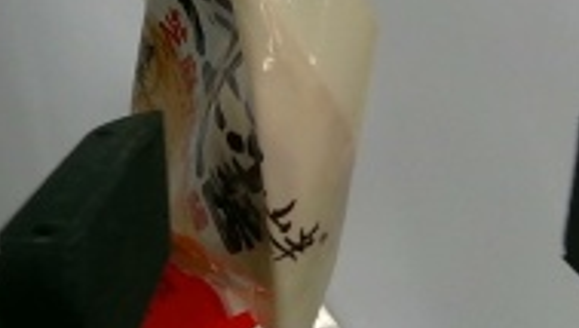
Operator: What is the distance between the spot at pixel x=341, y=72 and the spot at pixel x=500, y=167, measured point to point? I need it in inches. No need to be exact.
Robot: 9 inches
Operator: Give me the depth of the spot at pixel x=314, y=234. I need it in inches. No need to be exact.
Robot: 3 inches
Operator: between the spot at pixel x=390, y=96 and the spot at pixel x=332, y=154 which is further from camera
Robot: the spot at pixel x=390, y=96
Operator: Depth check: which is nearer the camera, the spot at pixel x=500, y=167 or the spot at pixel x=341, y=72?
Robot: the spot at pixel x=341, y=72
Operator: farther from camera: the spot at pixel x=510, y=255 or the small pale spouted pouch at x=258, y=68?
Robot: the spot at pixel x=510, y=255
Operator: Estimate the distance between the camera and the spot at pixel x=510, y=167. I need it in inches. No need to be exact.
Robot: 11 inches
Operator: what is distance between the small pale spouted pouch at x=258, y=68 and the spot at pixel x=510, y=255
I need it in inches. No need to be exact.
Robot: 9 inches
